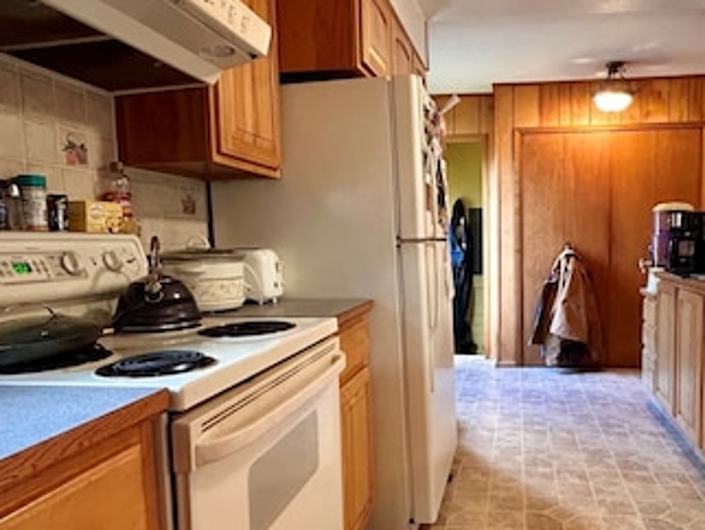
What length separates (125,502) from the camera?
0.82m

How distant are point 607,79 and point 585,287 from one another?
1.63m

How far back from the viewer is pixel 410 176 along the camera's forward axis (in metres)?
1.96

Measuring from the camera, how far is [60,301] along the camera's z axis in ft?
4.68

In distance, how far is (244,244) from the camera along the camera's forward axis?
2225 millimetres

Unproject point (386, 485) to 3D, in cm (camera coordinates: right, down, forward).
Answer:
(14, 79, 204)

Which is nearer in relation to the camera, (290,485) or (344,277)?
(290,485)

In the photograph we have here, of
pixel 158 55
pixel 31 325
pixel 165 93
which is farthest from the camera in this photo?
pixel 165 93

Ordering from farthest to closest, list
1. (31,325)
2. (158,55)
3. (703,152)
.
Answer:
(703,152) > (158,55) > (31,325)

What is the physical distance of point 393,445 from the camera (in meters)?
2.04

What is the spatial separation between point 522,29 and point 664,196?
6.14 feet

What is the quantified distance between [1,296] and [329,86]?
3.99ft

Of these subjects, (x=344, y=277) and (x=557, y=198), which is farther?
(x=557, y=198)

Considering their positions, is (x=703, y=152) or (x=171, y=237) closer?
(x=171, y=237)

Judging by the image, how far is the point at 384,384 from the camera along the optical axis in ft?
6.72

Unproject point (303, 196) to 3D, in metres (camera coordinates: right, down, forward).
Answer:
(-0.15, -0.24, 2.11)

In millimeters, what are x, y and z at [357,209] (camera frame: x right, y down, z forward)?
(38, -191, 2035)

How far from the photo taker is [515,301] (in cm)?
459

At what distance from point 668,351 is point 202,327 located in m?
2.46

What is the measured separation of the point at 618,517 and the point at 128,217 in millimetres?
1973

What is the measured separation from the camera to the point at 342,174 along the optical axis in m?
2.05

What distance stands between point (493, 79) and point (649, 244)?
1.78 metres

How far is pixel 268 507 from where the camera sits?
3.82ft
